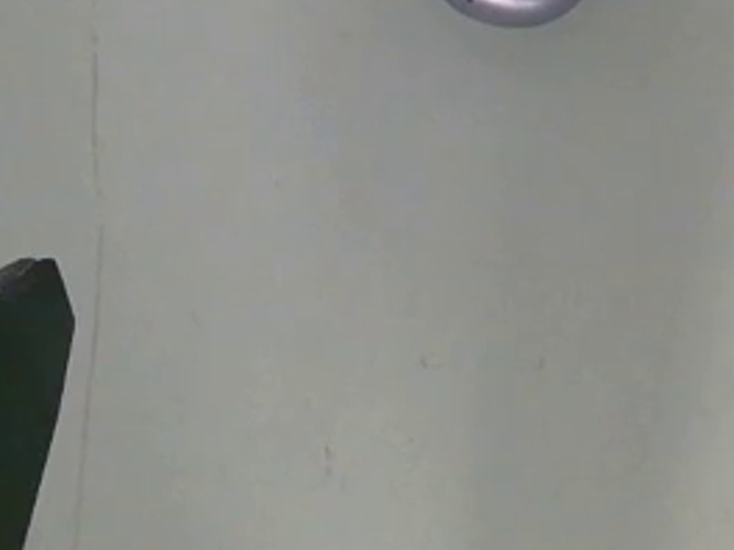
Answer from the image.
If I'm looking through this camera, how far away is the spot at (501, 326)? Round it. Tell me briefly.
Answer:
Depth: 0.32 m.
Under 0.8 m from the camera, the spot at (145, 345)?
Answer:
yes
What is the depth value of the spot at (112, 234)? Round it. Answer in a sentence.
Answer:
I'd say 0.33 m.
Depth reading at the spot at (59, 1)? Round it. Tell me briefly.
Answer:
About 0.32 m from the camera.
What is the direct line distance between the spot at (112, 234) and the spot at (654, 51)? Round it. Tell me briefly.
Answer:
0.15 m
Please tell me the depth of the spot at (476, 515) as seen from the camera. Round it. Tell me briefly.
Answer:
0.33 m from the camera.
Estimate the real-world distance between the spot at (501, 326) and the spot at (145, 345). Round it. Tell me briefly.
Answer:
Straight line: 0.10 m.
